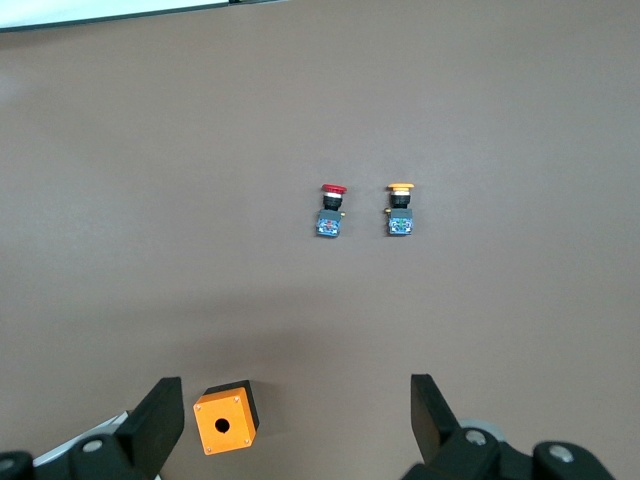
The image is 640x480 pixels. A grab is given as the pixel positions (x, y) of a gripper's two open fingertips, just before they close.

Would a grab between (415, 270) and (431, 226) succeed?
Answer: No

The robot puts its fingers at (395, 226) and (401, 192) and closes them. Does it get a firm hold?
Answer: No

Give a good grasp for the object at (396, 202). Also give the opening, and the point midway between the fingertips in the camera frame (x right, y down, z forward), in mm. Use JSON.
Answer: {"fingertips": [[381, 208], [415, 210]], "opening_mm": 52, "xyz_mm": [117, -49, 597]}

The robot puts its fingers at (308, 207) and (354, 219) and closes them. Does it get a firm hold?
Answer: Yes

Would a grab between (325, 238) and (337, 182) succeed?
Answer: Yes

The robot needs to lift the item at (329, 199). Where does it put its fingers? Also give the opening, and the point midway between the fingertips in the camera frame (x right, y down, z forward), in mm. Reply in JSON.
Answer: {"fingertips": [[314, 208], [348, 213]], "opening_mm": 53, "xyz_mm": [15, -48, 602]}

